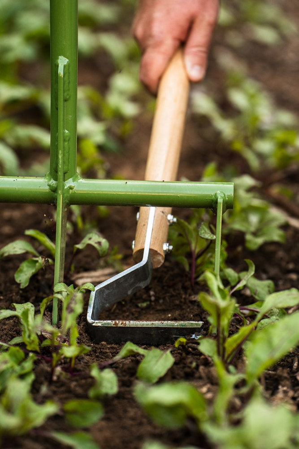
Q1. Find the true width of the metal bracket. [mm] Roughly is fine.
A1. 101

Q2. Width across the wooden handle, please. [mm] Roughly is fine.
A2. 30

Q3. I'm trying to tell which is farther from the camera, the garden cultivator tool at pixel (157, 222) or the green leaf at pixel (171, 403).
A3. garden cultivator tool

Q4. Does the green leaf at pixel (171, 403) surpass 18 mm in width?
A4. yep

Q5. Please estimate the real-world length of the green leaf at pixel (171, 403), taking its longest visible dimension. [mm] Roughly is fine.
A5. 52

